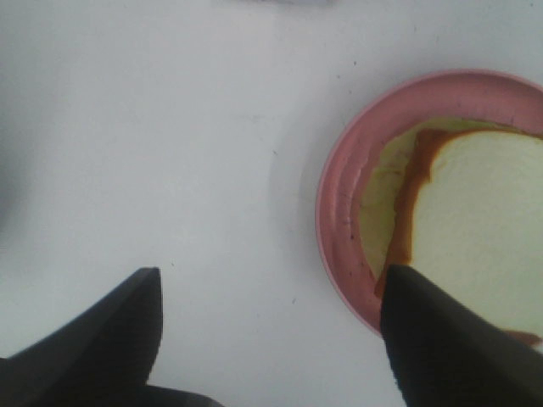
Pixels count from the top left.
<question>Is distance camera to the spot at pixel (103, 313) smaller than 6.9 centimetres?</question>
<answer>No</answer>
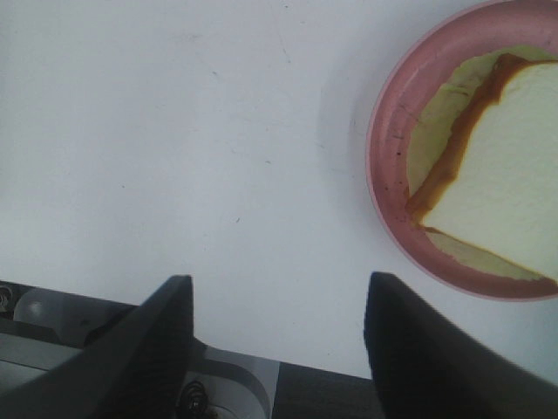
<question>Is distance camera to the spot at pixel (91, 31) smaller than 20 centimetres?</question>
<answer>No</answer>
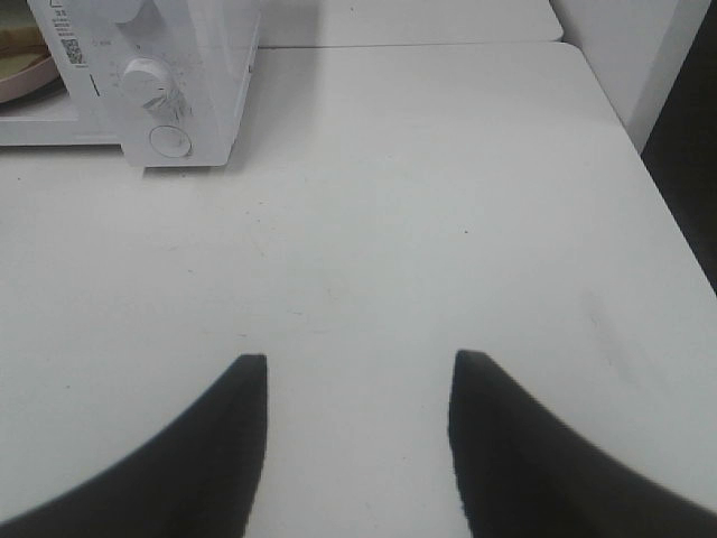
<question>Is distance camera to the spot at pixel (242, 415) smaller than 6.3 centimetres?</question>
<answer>No</answer>
